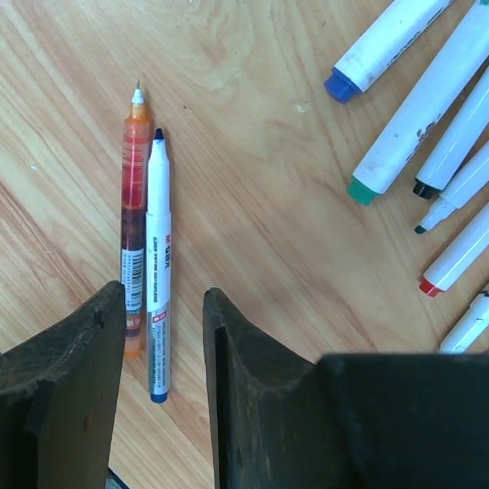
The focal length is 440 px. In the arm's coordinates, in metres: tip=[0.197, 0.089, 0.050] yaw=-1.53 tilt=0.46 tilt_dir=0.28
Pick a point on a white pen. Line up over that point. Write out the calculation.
White pen: at (158, 218)
Where the gripper would land: (177, 245)
Gap right in the image ~ -0.006 m
Gap up in the image ~ 0.015 m
Image right, in the arm's axes = (cos(yaw), sin(yaw)) = (cos(-1.53), sin(-1.53)) = (0.041, -0.999)
Image up, in the arm's axes = (-sin(yaw), cos(yaw)) = (0.999, 0.041)
Move = gap right * image right + gap up * image up = -0.006 * (0.041, -0.999) + 0.015 * (0.999, 0.041) = (0.015, 0.007) m
Goal = tip + move = (0.197, 0.089) + (0.015, 0.007) = (0.212, 0.096) m
Distance to move = sqrt(0.015**2 + 0.007**2) = 0.017 m
Already lined up (within 0.02 m)? 0.017 < 0.02, so yes
